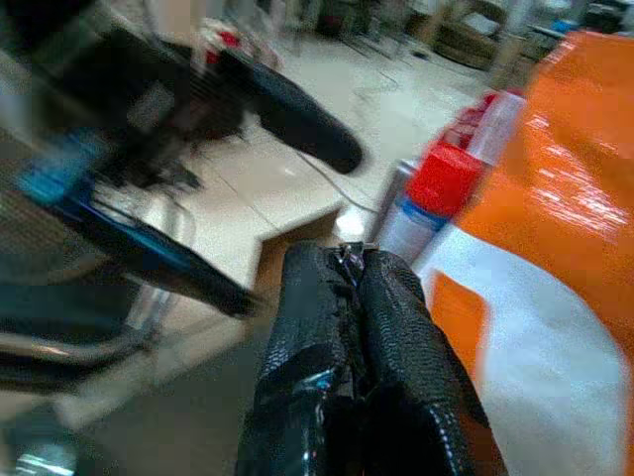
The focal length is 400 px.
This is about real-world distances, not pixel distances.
dist the spot at pixel [539, 379] to the spot at pixel [140, 183]:
8.2 inches
the spot at pixel [539, 379] vs the spot at pixel [621, 234] nearer:
the spot at pixel [621, 234]
farther of the spot at pixel [610, 336] and the spot at pixel [140, 183]:
the spot at pixel [610, 336]
the spot at pixel [538, 337] z-depth:
7.9 inches
the spot at pixel [538, 337] distance from the spot at pixel [477, 252]:
2.2 inches
true distance the spot at pixel [621, 234] to the spot at pixel [157, 86]:
7.7 inches
